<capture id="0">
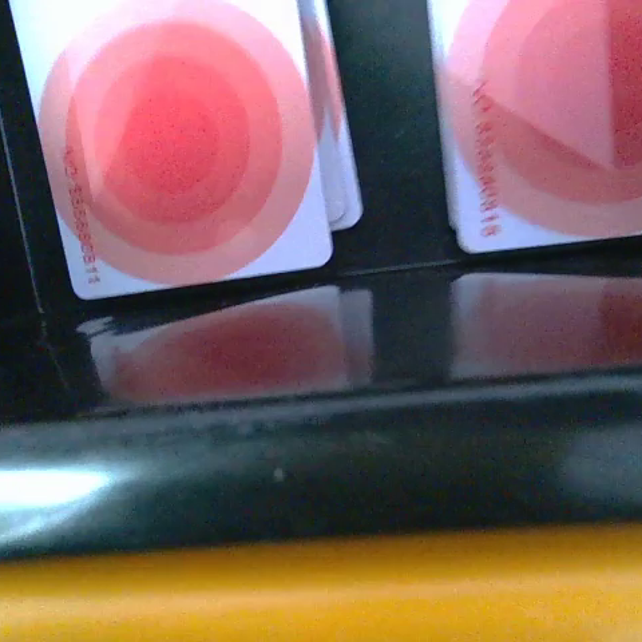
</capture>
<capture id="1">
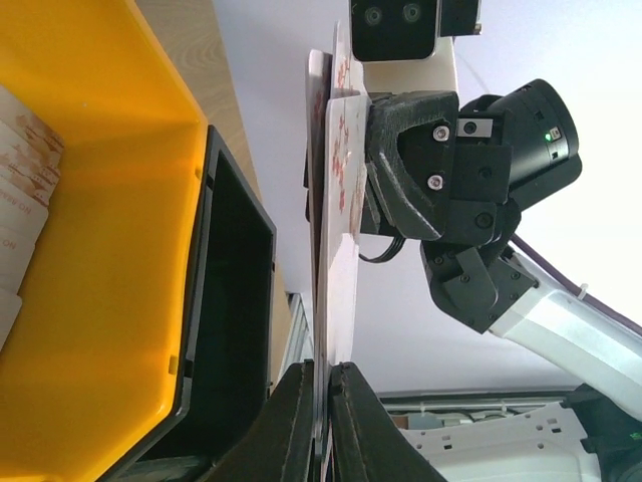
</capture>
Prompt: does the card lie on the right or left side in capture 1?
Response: left

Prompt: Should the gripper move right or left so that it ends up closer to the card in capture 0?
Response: left

